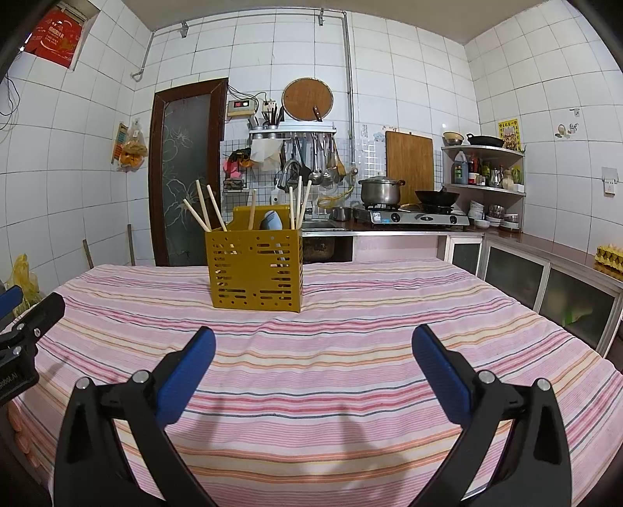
How far from the camera would you say the bluish spoon at <271, 221> is in mm?

408 millimeters.

Determine the distance from the bluish spoon at <271, 221> to the striped counter at <370, 335>. (Unit: mm)

247 millimeters.

The yellow utensil caddy at <255, 270>: less than 860 millimeters from camera? (yes/no)

Yes.

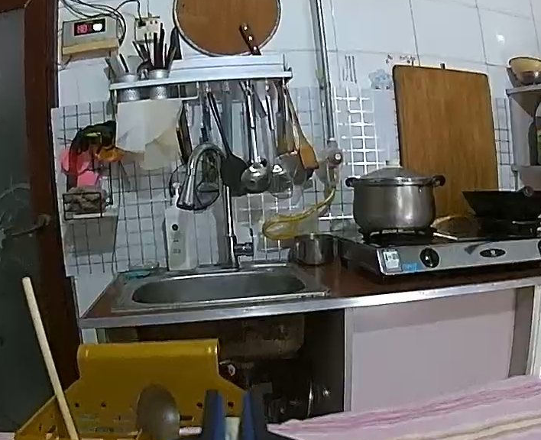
How far from the camera would you say the point at <234, 256> is in mm?

1501 millimeters.

Determine the distance from the point at <234, 256> to the point at <535, 3>. (Unit: mm)

1775 millimeters.

The point at <393, 261>: less than 2800 millimeters from camera? (yes/no)

Yes.

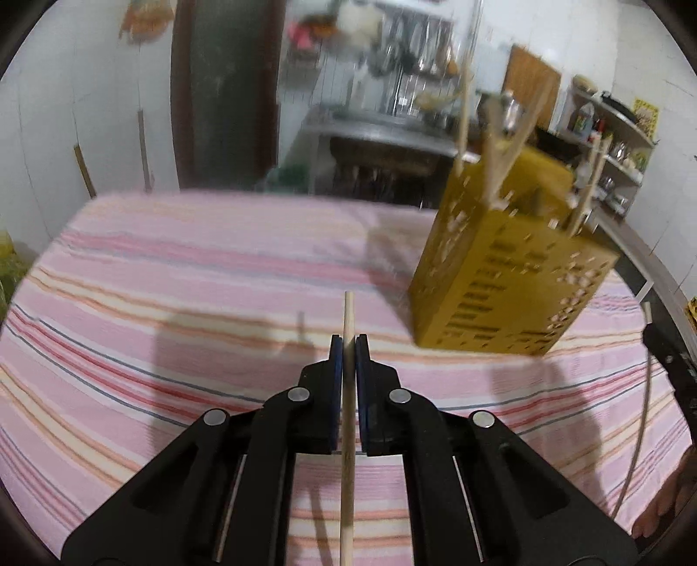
How far from the camera would you say the yellow perforated utensil holder at <510, 279> is in mm?

156 millimeters.

Determine the distance from the yellow perforated utensil holder at <510, 279> to the wooden chopstick at <347, 314>. (Unit: mm)

111 millimeters.

The wooden chopstick at <347, 314>: less than 58 millimeters from camera? (yes/no)

No.

